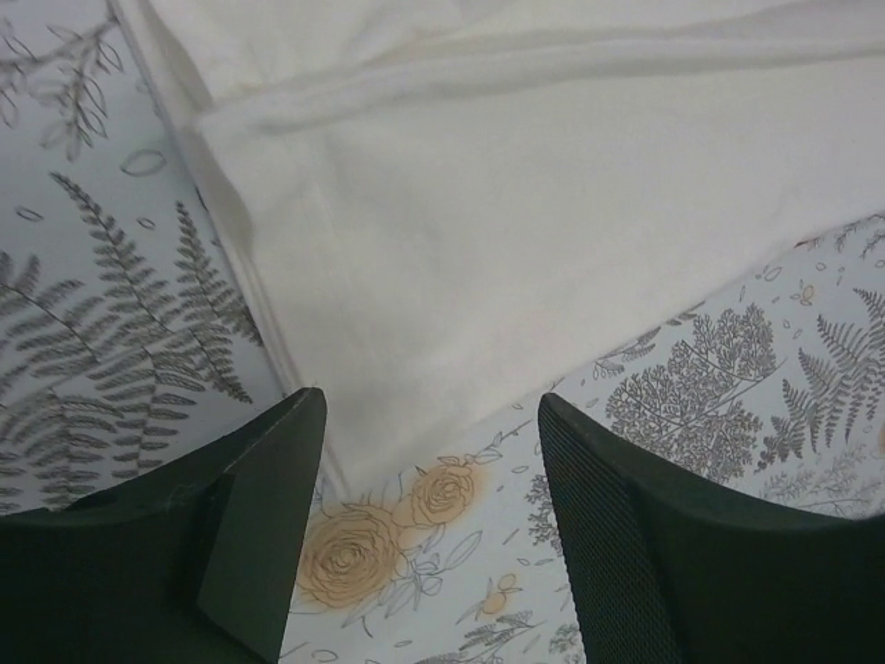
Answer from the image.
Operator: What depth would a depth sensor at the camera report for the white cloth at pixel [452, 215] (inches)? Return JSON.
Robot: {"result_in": 7.0}
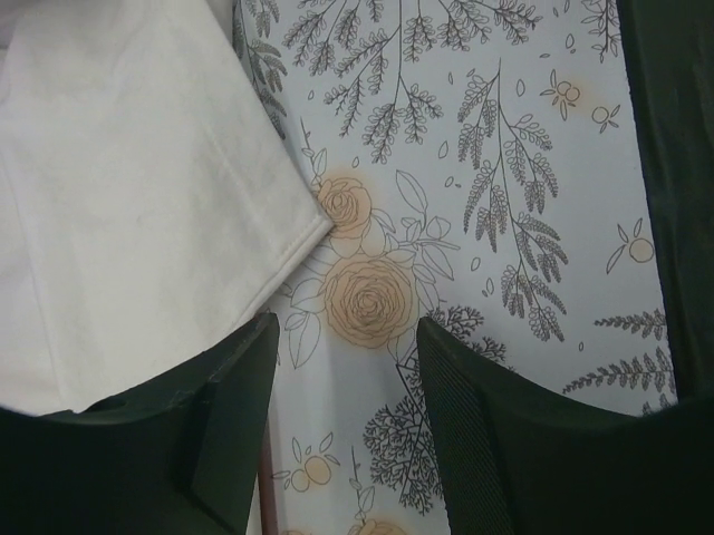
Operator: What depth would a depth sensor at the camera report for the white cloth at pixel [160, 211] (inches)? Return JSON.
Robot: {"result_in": 7.5}
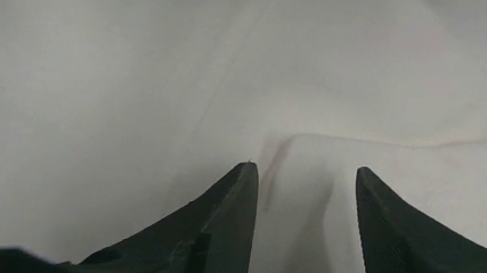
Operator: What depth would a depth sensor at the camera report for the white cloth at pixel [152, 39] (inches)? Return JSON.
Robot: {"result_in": 6.1}
